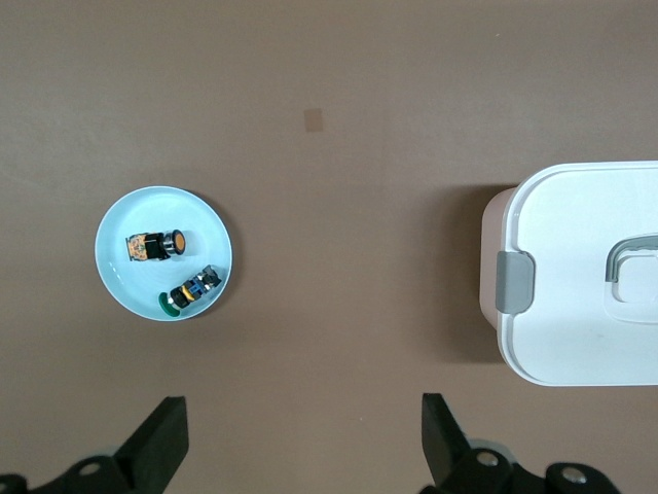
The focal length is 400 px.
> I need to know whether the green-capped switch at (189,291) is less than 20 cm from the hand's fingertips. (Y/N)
N.
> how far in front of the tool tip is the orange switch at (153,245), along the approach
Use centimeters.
36.0
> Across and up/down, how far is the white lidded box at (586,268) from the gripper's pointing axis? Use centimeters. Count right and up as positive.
(27.2, 2.4)
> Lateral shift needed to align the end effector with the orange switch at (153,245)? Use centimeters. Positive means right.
-22.4
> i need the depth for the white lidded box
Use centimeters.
40.7
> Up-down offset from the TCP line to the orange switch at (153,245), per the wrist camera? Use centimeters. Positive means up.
3.9
